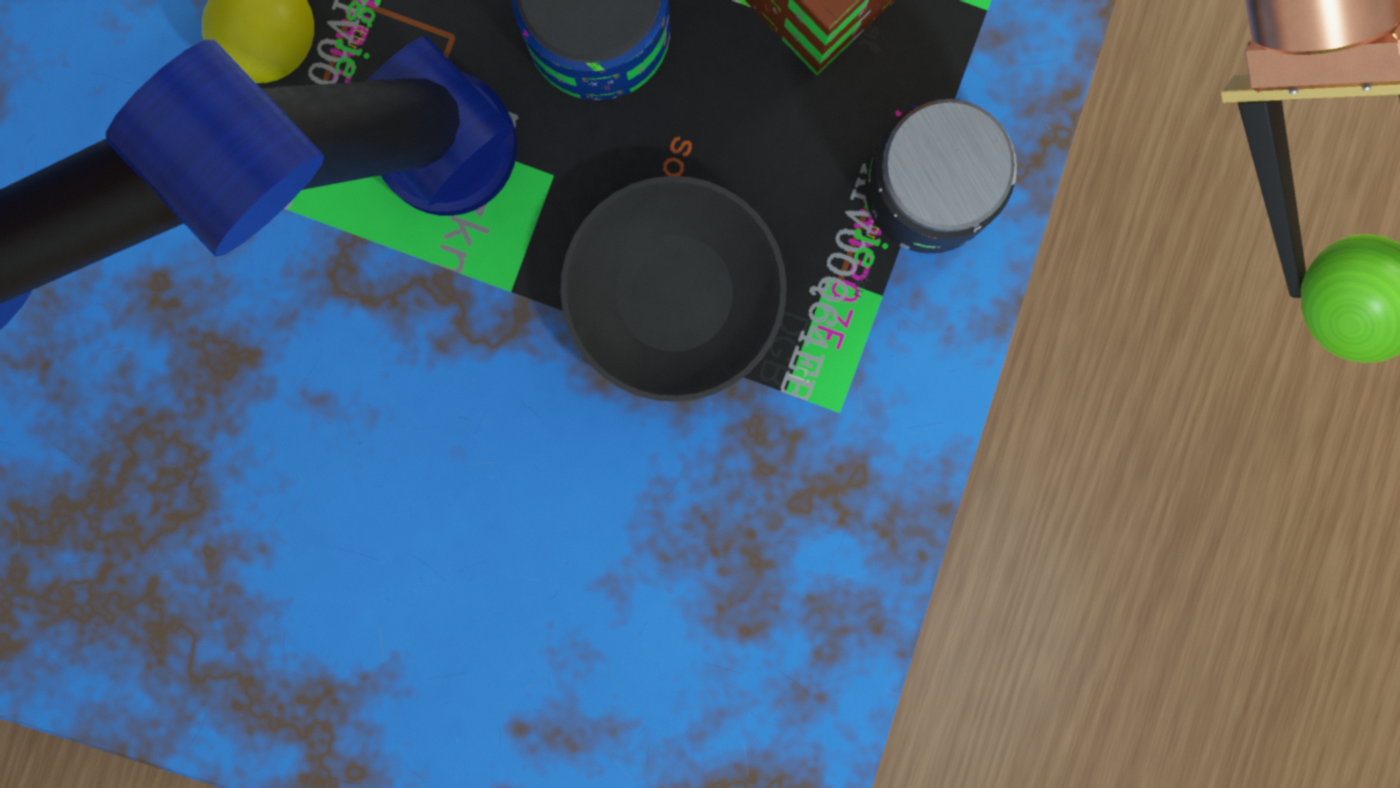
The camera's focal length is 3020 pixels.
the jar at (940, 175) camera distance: 1.44 m
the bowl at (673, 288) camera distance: 1.56 m
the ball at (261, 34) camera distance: 1.51 m
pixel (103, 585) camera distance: 1.56 m
